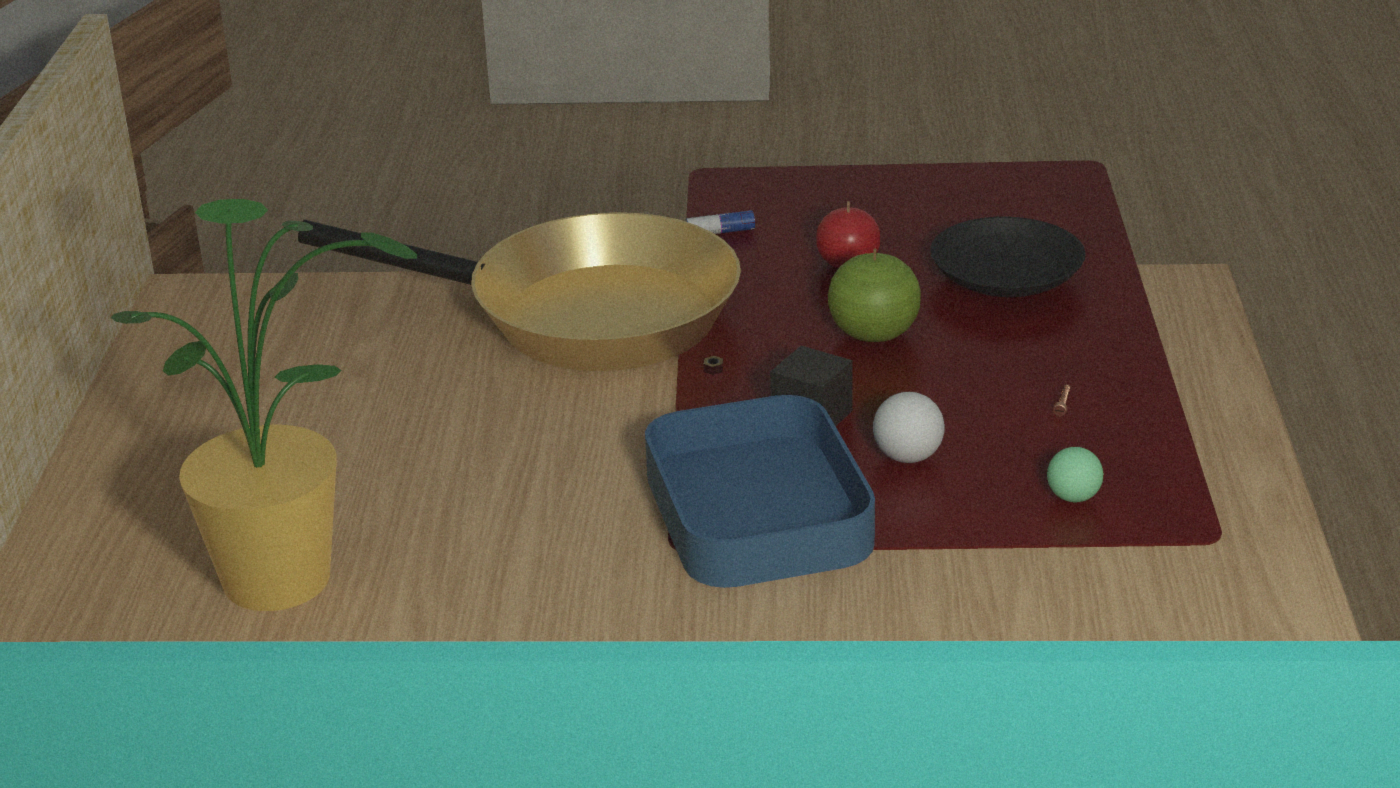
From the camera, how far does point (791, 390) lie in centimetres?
178.2

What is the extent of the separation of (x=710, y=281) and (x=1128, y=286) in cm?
38.0

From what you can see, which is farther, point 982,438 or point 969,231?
point 969,231

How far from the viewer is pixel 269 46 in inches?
169.40

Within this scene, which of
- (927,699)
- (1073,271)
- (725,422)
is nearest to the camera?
(927,699)

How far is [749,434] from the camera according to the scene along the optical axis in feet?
5.829

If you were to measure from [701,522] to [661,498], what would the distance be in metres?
0.036

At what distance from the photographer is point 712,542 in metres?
1.597

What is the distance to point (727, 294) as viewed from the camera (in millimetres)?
1908

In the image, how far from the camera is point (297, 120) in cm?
399.2

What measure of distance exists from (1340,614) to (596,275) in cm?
77.2

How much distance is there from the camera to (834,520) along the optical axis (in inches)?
66.19

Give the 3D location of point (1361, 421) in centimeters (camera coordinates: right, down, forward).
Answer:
(90.9, 3.8, 300.6)

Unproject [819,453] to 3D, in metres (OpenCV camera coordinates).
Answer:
(0.096, 0.048, 1.763)

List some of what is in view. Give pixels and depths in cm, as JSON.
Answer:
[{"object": "battery", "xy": [725, 222], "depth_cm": 209.6}, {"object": "ball", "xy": [908, 427], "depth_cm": 171.6}]

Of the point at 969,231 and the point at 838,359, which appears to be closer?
the point at 838,359

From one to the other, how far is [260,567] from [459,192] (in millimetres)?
2182

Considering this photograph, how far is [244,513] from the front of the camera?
1.549 m
